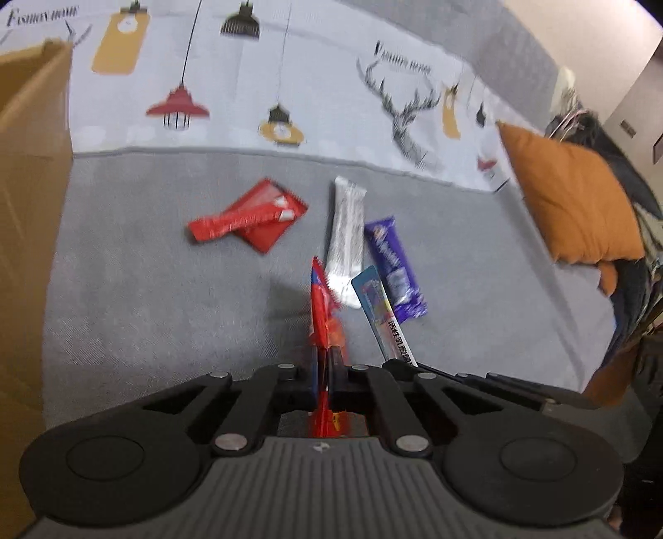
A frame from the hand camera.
**Point to a printed white cloth.**
(x=290, y=83)

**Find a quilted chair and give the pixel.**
Not in frame.

**Locate the orange pillow with one point.**
(x=572, y=199)

**Where in the image can you see a large red snack packet?**
(x=322, y=309)

**Where in the image do you see a grey sofa cover, and how far from the camera (in millimeters)?**
(x=158, y=299), 193 millimeters

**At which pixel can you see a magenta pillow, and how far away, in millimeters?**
Magenta pillow not visible.

